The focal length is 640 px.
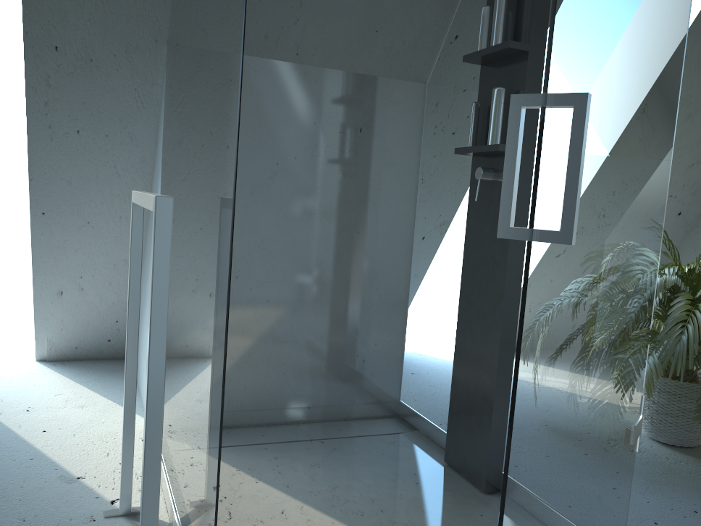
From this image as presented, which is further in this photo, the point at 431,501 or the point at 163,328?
the point at 431,501

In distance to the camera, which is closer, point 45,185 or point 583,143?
point 583,143

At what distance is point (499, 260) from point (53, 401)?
182 cm

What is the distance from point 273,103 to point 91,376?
4.99ft

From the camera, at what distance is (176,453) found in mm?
1663

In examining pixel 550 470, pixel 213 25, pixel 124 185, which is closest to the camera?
pixel 550 470

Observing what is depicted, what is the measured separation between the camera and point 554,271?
736 mm

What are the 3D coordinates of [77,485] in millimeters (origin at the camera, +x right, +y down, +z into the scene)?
(-793, 644, 1863)

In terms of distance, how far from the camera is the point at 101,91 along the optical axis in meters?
2.25

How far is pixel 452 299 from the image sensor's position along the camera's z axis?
2.34m

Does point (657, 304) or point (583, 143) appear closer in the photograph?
point (583, 143)

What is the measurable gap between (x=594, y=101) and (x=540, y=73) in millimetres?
1189

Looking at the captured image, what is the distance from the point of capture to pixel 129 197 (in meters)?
2.58

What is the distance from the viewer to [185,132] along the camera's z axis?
1691mm

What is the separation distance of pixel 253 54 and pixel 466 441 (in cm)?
153

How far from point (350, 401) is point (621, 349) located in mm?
1563

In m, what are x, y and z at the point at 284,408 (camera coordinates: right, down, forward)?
(-0.26, 0.57, 2.51)

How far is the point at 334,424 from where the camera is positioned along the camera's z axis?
2559mm

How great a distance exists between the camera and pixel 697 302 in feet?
7.81

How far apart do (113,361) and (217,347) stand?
222 centimetres

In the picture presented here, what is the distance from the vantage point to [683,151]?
3.25 m

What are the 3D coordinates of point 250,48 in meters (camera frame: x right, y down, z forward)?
(-0.36, -0.76, 2.28)

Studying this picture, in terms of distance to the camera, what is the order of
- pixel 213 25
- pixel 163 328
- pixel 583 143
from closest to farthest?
pixel 583 143, pixel 163 328, pixel 213 25
